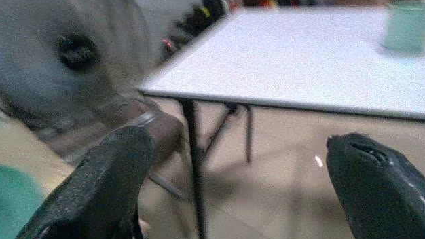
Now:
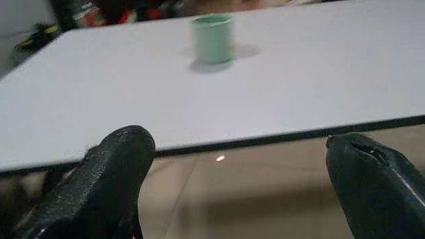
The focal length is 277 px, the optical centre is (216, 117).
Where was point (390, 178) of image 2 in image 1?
on the gripper
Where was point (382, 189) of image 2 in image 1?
on the gripper
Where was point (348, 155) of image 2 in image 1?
on the gripper
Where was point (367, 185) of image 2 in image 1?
on the gripper
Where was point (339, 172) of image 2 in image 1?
on the gripper
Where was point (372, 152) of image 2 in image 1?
on the gripper
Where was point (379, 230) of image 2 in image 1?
on the gripper
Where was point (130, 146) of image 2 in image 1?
on the gripper
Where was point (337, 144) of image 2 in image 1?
on the gripper
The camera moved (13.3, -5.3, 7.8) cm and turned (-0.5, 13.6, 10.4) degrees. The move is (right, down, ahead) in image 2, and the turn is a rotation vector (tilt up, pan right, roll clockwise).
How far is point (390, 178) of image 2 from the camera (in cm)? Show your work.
Match in image 1: it moves with the camera, so can't triangulate
Depth by eye ≈ 6.9 cm
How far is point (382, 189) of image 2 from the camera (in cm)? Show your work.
Match in image 1: it moves with the camera, so can't triangulate
Depth by eye ≈ 7.1 cm
